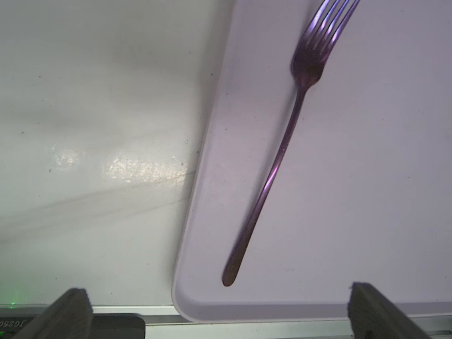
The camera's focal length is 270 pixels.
how far is the fork in front of gripper along the direction its pointing
(Unit: cm)
12.1
In the end effector's frame, what's the up/down move from the current aim to the fork, in cm?
6.7 up
The fork, left or right of the fingertips, and how much, in cm?
7.5 to the right
